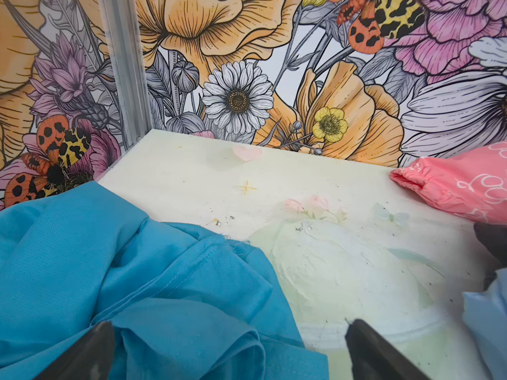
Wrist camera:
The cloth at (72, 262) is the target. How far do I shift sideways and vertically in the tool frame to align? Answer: 11.4 centimetres left / 2.9 centimetres down
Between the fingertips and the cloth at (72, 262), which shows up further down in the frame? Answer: the fingertips
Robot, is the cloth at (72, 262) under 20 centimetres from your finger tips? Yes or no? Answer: yes
